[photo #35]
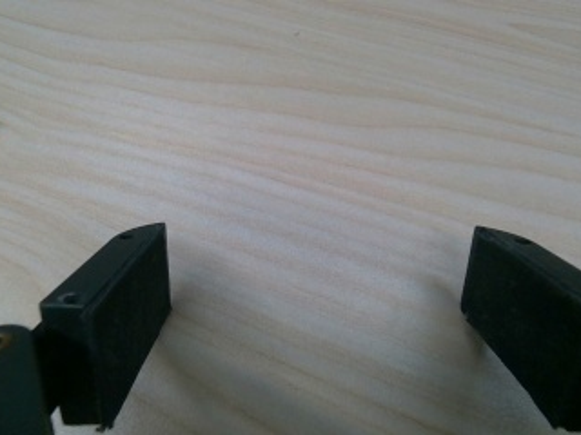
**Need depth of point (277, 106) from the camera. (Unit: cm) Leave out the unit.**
13.8

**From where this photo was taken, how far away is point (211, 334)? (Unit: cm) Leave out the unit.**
9.8

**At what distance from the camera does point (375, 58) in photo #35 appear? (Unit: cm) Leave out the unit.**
15.2

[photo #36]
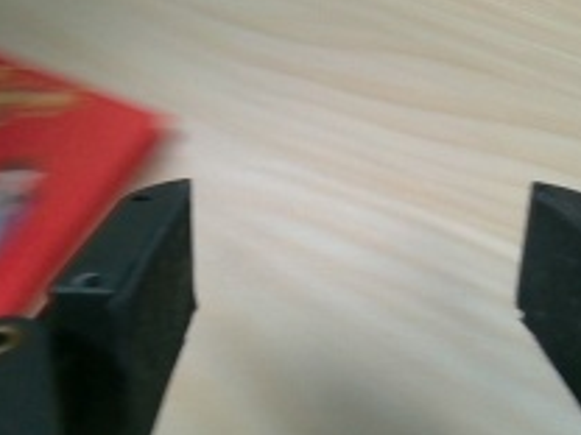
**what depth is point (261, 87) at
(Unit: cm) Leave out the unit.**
18.7

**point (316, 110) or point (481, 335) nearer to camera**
point (481, 335)

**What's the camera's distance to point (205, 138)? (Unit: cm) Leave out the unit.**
17.6

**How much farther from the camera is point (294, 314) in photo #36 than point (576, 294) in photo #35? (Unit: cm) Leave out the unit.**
8.4

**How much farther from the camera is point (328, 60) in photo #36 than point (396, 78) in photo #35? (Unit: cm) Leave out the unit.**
4.6

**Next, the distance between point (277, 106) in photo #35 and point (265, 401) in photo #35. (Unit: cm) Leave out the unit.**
9.4

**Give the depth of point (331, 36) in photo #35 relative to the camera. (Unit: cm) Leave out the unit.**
15.8

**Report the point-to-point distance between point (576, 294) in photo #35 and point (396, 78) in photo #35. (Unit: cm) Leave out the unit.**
10.5

